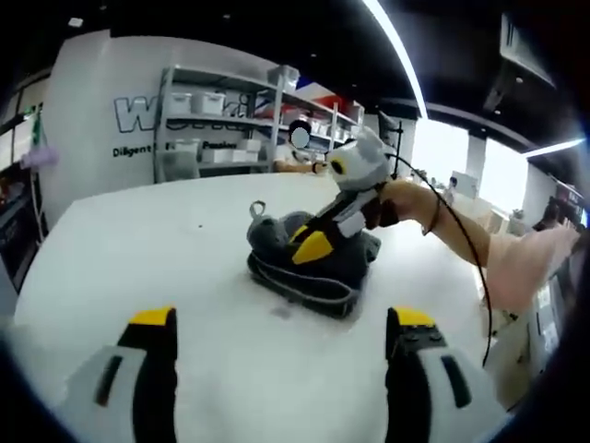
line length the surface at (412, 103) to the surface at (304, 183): 5.05 meters
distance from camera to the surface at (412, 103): 3.68 meters
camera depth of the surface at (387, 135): 1.77 meters
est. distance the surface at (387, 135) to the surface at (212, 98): 1.91 meters
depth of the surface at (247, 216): 0.50 meters
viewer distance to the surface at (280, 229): 0.27 meters
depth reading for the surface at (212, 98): 1.62 meters
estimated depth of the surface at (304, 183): 1.03 meters
